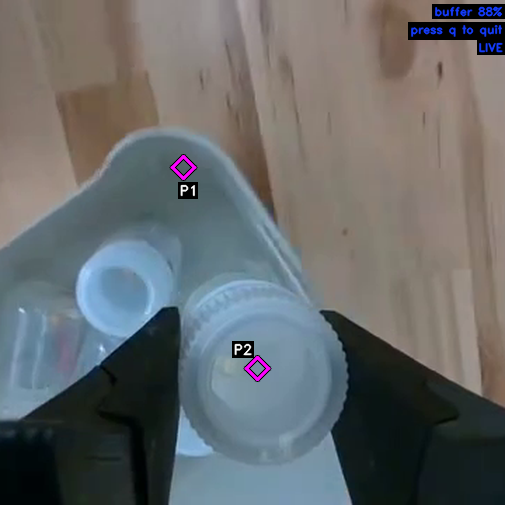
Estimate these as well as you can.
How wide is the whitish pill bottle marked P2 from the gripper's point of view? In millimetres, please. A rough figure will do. about 32 millimeters
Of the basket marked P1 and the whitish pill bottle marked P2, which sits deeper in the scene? the basket
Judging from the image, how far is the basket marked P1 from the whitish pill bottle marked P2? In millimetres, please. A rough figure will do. about 146 millimeters
